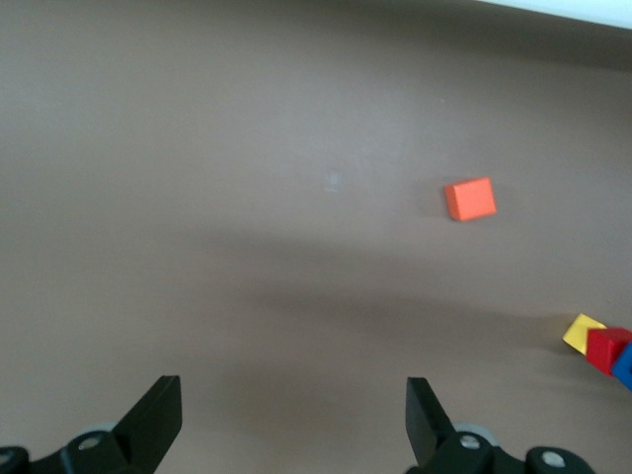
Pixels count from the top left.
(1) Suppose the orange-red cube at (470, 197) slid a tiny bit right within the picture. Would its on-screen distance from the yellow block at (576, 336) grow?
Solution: no
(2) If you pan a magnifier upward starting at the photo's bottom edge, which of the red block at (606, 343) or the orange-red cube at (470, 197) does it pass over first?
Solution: the red block
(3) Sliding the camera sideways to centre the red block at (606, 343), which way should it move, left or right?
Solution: right
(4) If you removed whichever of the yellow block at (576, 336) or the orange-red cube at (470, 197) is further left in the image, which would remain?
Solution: the yellow block
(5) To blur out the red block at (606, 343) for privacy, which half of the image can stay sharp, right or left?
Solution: left
